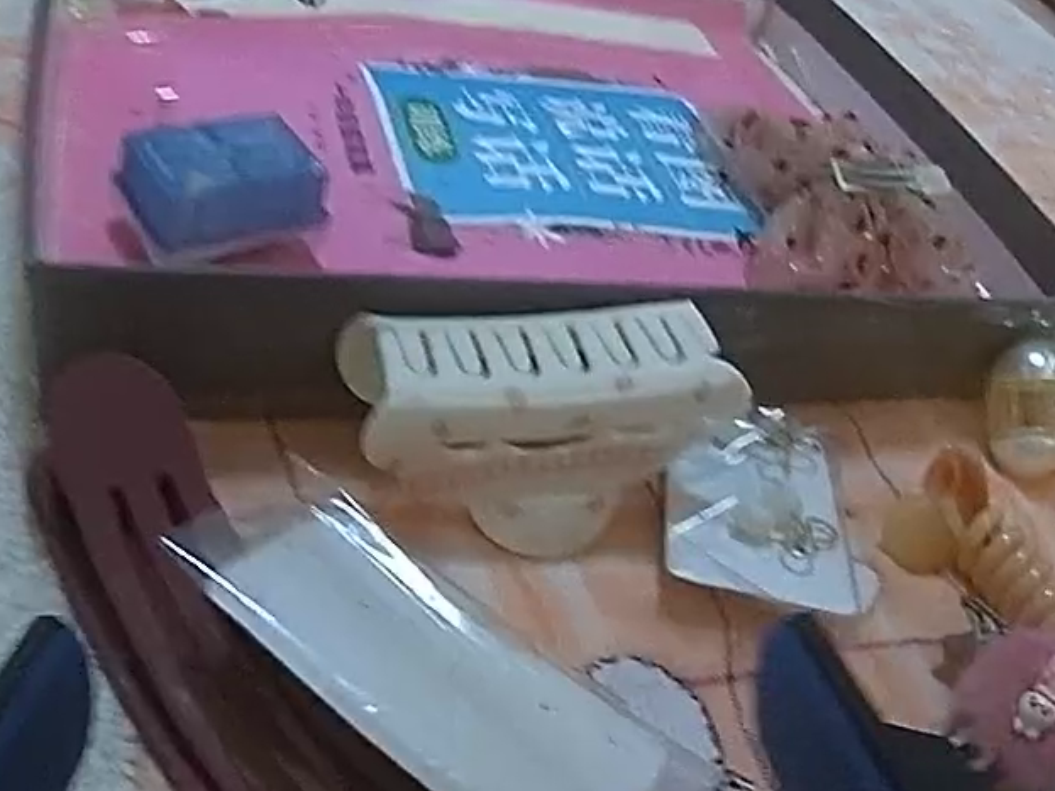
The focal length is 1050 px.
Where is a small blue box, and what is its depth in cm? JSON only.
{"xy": [207, 190], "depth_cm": 22.1}
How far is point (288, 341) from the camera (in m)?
0.197
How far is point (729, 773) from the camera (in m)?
0.167
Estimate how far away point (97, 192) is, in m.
0.251
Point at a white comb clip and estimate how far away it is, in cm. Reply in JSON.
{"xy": [525, 419], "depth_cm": 18.4}
